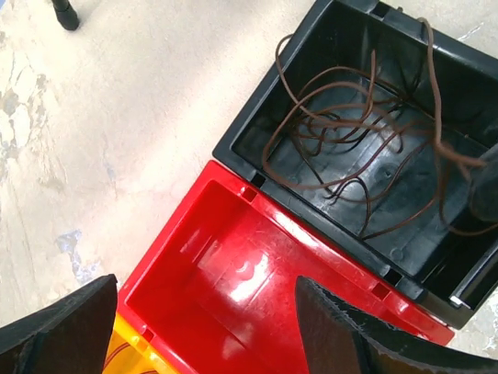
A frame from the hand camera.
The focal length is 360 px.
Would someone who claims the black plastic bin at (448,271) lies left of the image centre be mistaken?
yes
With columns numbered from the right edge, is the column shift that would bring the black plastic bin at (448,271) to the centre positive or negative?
positive
